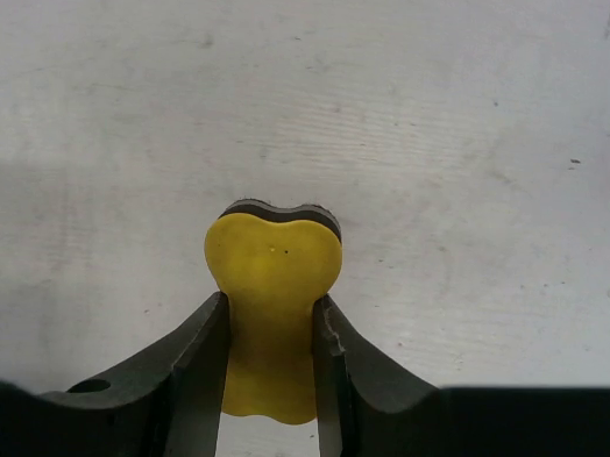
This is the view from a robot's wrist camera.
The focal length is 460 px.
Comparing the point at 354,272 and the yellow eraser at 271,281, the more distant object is the point at 354,272.
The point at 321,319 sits 0.12 m from the camera.
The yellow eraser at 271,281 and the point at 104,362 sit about 0.19 m from each other.
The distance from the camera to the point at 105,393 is 0.07 m.
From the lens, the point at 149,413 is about 0.06 m away.
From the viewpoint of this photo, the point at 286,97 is 0.25 m away.
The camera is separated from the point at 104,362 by 0.27 m.
